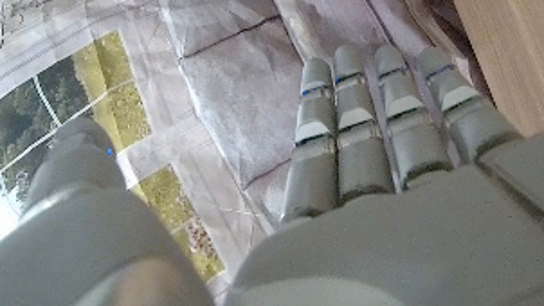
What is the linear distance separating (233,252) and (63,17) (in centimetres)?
38.2

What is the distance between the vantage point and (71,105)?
575mm

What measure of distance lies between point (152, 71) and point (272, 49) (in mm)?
160

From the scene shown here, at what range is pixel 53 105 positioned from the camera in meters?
0.58

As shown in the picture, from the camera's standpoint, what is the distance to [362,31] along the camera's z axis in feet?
1.70

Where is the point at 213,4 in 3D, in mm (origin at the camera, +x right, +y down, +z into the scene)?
(-78, -191, 559)

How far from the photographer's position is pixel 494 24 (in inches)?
14.81

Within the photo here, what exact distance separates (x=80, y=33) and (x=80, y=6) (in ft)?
0.14

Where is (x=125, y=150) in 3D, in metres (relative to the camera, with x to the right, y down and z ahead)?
(-0.178, -0.006, 0.539)

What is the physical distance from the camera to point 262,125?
1.758 feet

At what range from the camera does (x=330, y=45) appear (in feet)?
1.71

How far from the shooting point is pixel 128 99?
21.50 inches

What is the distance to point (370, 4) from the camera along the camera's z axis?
505mm

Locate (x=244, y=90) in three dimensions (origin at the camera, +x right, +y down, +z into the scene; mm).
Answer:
(-32, -75, 522)

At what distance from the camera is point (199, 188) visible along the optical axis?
548mm
